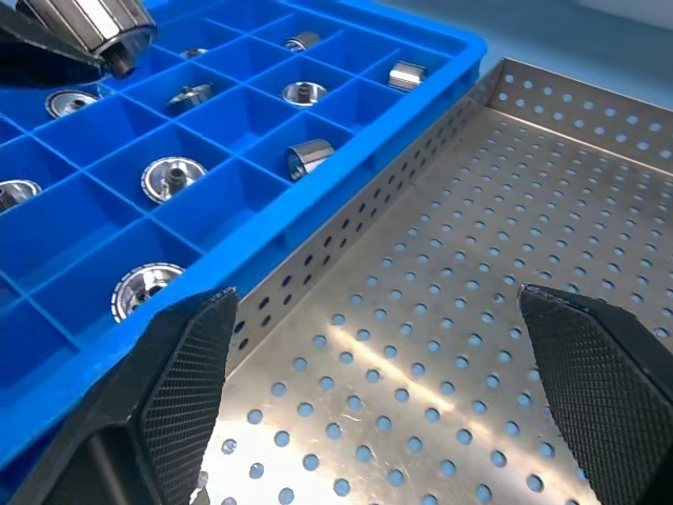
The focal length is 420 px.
What is the direct line distance between point x=585, y=150 and point x=95, y=133?
Options: 58.2 cm | 36.0 cm | 152.8 cm | 94.3 cm
Answer: 36.0 cm
Measured from the camera, is point x=496, y=273 farther than point x=505, y=205?
Options: No | Yes
Answer: No
Which is at a greater distance from the camera, point x=485, y=85 or point x=471, y=229?
Options: point x=471, y=229 | point x=485, y=85
Answer: point x=485, y=85
How far do you reckon point x=505, y=205 is from point x=471, y=229?
Options: 3.8 cm | 2.1 cm
Answer: 3.8 cm
